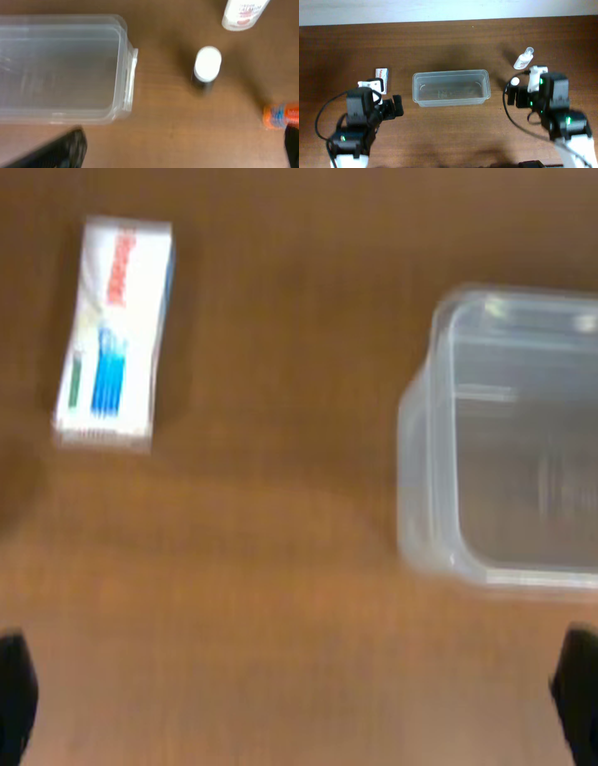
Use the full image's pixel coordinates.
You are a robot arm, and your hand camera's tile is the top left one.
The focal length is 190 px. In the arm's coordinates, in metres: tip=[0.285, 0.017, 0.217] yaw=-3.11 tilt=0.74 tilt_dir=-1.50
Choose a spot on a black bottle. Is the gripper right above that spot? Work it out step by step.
Black bottle: pixel (207, 65)
Where the gripper would land: (182, 132)
Offset right in the image ~ 0.029 m
Offset up in the image ~ 0.077 m
Image right, in the arm's axes = (cos(yaw), sin(yaw)) = (cos(-3.11), sin(-3.11)) = (-1.000, -0.032)
Image up, in the arm's axes = (-sin(yaw), cos(yaw)) = (0.032, -1.000)
Move = offset right * image right + offset up * image up = 0.029 * (-1.000, -0.032) + 0.077 * (0.032, -1.000) = (-0.027, -0.078) m
Goal = tip + move = (0.285, 0.017) + (-0.027, -0.078) = (0.258, -0.061) m
Length of the move = sqrt((-0.027)**2 + (-0.078)**2) = 0.083 m
Lined up (within 0.02 m)? 0.083 >= 0.02, so no
